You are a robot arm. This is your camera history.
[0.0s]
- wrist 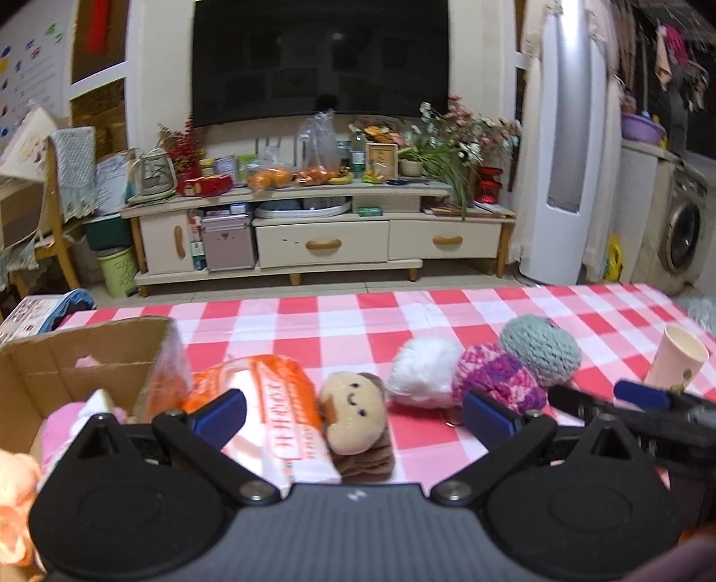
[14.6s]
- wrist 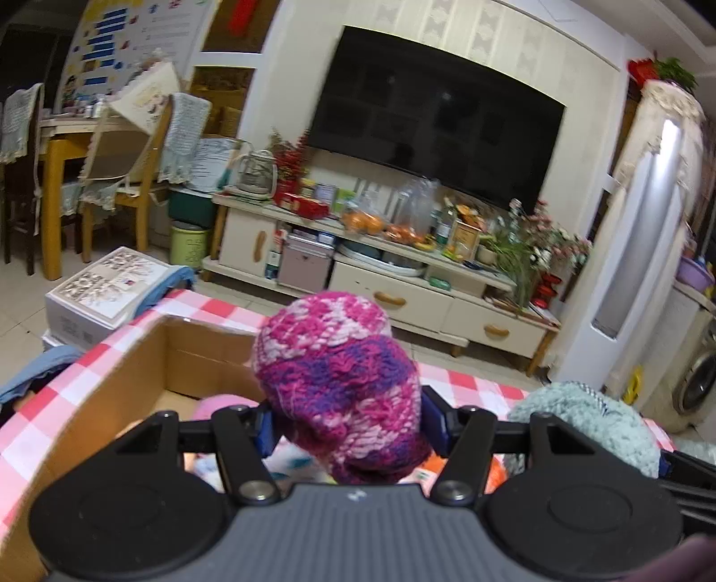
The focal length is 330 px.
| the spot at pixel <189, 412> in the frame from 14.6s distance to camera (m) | 0.301 |
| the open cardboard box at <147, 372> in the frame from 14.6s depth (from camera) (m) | 0.255 |
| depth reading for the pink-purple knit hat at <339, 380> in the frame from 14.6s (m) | 0.107 |
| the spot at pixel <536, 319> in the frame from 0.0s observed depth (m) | 0.301 |
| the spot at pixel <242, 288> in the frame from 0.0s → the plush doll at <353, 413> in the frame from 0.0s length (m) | 1.247 |
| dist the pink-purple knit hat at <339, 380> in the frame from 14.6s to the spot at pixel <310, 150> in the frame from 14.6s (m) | 1.558 |
